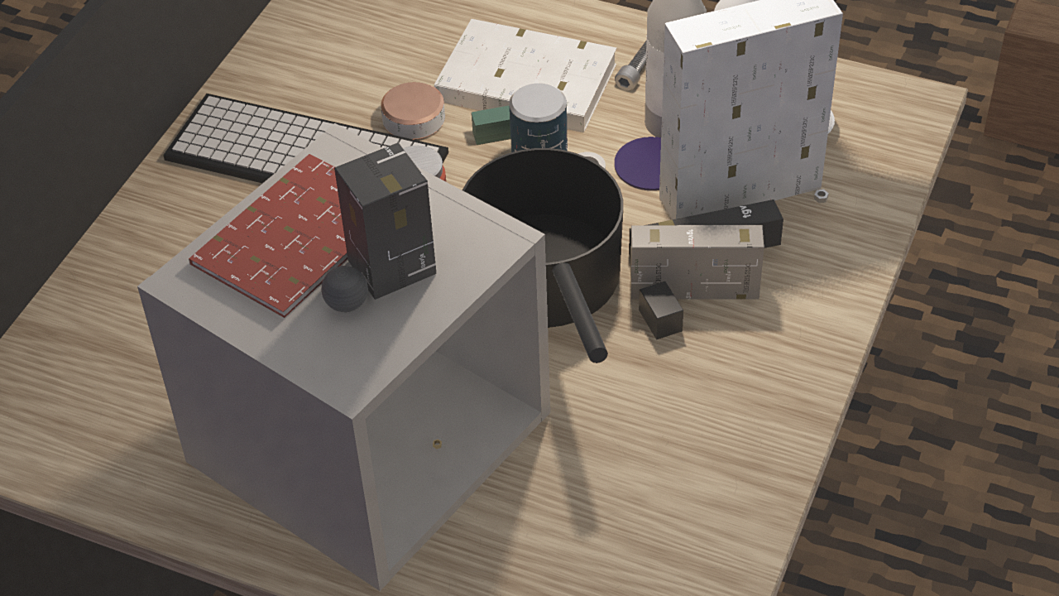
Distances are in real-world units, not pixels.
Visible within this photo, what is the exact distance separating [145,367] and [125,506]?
20.5 cm

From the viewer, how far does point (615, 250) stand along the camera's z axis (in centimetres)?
220.2

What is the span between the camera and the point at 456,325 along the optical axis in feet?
6.05

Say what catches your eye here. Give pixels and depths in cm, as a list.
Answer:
- book (524,62): 251.1 cm
- box (386,219): 178.8 cm

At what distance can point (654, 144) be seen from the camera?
243.1cm

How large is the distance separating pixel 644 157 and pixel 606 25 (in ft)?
0.93

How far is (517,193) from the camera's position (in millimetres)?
2314

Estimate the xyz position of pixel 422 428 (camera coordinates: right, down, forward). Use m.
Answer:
(-0.124, 0.150, 2.103)

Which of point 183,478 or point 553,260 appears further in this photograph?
point 553,260

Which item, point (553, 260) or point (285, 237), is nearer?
point (285, 237)

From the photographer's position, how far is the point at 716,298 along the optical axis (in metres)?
2.24

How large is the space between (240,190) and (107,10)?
0.963 feet

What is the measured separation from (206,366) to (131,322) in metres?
0.39

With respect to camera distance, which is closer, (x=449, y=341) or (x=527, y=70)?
(x=449, y=341)

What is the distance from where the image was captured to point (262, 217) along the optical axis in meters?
1.93

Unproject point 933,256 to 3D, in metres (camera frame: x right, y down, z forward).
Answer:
(0.783, -0.081, 3.531)

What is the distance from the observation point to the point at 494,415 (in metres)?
2.11

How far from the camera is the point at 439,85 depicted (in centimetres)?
248.5
